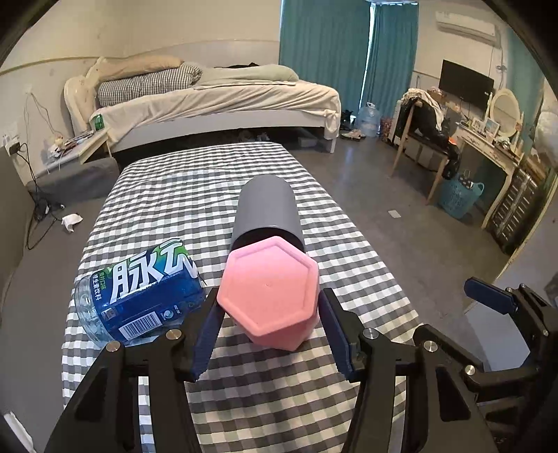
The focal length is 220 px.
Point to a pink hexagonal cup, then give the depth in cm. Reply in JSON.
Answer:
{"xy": [270, 289], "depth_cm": 10.0}

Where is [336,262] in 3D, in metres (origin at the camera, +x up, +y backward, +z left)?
(-0.028, -0.242, -0.076)

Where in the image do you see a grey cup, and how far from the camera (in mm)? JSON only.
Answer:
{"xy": [267, 209], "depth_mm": 197}

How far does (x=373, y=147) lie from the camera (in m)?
2.113

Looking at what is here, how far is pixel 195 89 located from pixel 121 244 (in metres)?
1.470

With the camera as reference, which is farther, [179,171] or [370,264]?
[179,171]

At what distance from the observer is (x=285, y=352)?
0.166 meters

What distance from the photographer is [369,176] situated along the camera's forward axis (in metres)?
1.522

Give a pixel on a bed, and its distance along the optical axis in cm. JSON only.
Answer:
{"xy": [216, 100], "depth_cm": 123.8}

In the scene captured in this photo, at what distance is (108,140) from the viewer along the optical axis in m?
1.070

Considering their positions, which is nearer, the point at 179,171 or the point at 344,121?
the point at 179,171

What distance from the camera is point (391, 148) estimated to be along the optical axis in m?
2.211

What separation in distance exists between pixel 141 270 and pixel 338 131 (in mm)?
1866

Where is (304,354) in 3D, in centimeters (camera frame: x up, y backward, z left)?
(-10.0, -16.5, -2.9)

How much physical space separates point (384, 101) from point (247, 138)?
2.516 m

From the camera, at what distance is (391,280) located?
0.223 meters

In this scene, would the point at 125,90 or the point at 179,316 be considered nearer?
the point at 179,316

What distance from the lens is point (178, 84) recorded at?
1175 millimetres

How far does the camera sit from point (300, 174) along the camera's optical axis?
15.35 inches

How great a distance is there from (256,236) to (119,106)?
1.628 m

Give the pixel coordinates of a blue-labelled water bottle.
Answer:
(139, 296)

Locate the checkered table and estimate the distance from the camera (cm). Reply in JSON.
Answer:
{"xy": [196, 184], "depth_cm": 34.3}
